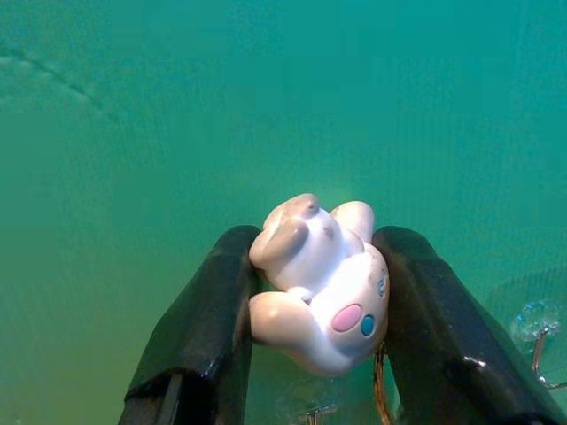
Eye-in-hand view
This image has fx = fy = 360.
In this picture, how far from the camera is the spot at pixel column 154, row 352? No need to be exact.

0.06 m.

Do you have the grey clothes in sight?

No.

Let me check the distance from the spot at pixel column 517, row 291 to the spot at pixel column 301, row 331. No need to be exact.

0.09 m.

